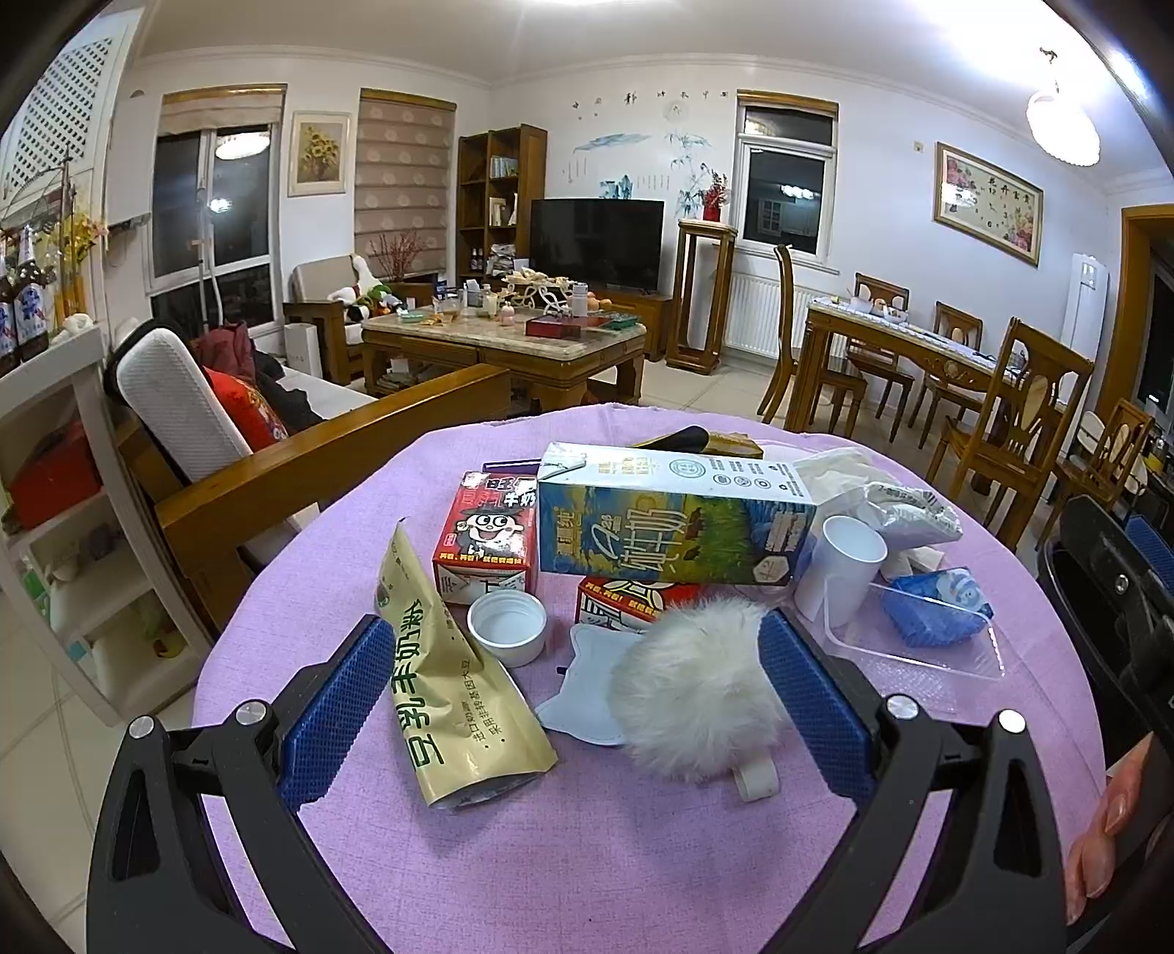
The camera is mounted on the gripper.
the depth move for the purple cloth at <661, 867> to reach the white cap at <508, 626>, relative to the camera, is farther
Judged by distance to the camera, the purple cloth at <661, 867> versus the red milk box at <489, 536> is closer.
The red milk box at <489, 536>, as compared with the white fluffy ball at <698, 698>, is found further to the left in the image.
